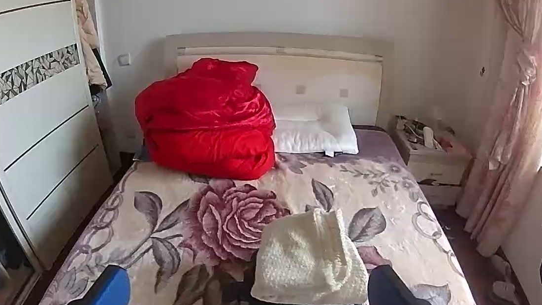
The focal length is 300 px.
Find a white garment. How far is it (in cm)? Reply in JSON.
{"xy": [308, 262], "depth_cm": 73.4}
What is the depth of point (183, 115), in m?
1.344
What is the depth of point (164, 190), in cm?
134.4
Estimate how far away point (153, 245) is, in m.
1.051
